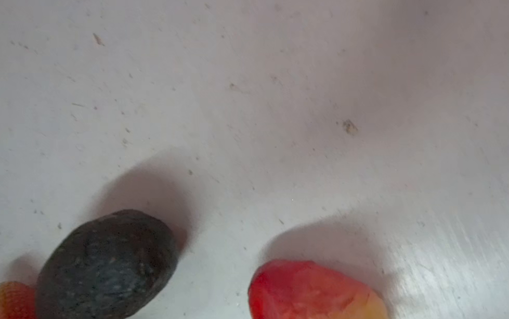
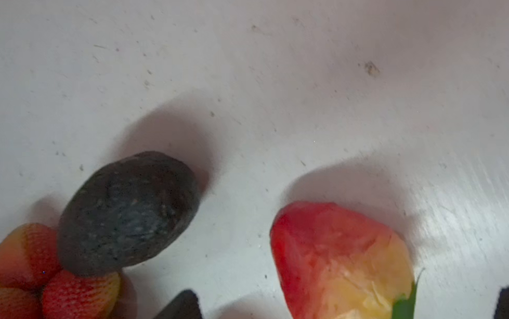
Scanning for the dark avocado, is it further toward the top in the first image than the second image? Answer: no
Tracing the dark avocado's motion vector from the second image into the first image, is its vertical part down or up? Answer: down
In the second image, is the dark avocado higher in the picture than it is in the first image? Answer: yes
